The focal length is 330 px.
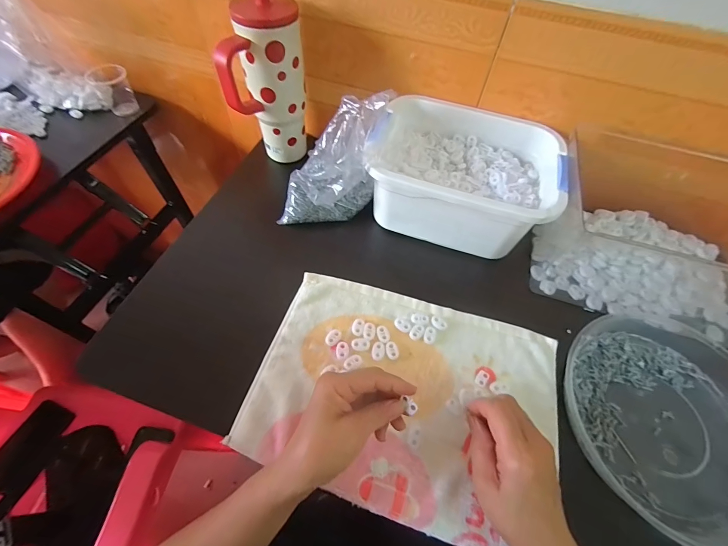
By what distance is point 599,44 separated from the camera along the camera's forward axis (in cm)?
38.3

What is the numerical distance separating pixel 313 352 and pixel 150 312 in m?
0.232

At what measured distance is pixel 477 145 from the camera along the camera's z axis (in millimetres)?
499

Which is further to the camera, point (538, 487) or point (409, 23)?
point (409, 23)

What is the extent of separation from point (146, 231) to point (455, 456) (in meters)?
0.814

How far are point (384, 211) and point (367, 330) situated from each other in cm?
17.3

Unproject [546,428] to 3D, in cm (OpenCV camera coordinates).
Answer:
(20.0, 17.1, 35.8)

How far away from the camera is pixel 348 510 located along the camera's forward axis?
1.472ft

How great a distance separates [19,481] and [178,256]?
70.6 centimetres

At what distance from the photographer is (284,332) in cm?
40.1

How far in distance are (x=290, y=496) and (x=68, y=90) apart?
84.6 centimetres

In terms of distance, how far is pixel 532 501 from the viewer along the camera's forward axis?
0.808 ft

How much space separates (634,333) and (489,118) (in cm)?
35.6

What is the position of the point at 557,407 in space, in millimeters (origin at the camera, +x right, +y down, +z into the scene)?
(223, 155, 376)

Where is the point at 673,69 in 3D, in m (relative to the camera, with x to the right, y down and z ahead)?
(0.360, -0.236, 0.379)

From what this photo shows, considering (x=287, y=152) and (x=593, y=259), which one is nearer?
(x=593, y=259)

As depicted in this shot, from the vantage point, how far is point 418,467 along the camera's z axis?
1.092 ft

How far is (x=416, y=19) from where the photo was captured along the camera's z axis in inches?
16.58

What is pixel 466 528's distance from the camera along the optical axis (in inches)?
12.20

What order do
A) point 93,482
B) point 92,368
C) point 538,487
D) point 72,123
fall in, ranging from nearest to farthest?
point 538,487 < point 92,368 < point 72,123 < point 93,482

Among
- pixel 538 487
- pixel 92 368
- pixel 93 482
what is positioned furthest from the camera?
pixel 93 482

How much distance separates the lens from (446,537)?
12.06 inches
